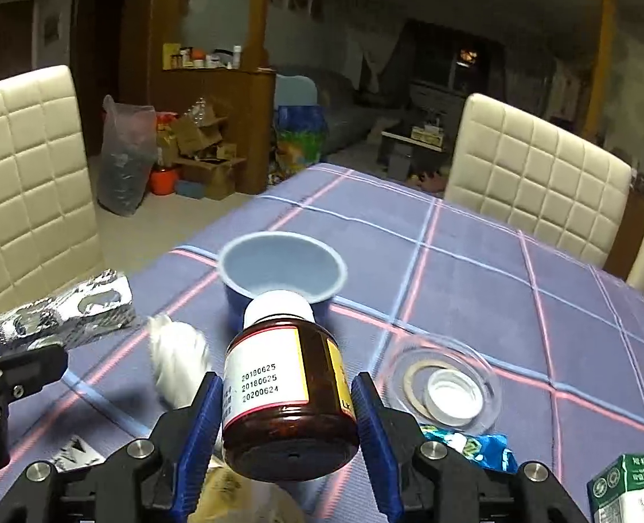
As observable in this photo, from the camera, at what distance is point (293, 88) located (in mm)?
2482

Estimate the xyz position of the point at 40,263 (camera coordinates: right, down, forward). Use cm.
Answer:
(-45.6, -1.0, 44.5)

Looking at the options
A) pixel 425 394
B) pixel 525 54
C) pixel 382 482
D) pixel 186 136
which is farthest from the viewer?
pixel 525 54

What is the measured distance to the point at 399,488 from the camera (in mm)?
64

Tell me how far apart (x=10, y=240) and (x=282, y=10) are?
3.988m

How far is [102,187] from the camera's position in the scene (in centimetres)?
194.8

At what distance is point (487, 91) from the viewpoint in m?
4.639

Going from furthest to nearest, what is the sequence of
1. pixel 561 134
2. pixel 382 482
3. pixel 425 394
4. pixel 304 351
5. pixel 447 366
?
pixel 561 134
pixel 447 366
pixel 425 394
pixel 304 351
pixel 382 482

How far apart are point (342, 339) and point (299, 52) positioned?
451.5 cm

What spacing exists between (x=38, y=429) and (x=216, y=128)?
2.287 m

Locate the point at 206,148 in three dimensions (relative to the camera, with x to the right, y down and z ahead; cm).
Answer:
(-73.5, -75.4, 215.6)

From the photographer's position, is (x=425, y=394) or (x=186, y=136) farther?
(x=186, y=136)

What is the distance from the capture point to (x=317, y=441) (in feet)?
0.292

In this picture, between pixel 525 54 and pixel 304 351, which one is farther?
pixel 525 54

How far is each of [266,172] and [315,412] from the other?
243.5cm

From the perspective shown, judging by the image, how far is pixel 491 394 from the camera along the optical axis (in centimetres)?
22.5

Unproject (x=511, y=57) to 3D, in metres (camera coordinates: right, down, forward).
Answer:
(2.915, -3.147, 4.140)

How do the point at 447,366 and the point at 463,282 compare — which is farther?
the point at 463,282

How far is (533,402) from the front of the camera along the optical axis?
223 mm

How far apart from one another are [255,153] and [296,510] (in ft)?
7.622

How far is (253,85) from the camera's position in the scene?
2001 mm

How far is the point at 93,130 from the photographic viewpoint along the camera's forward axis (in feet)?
8.747

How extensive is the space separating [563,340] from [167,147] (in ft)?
7.708
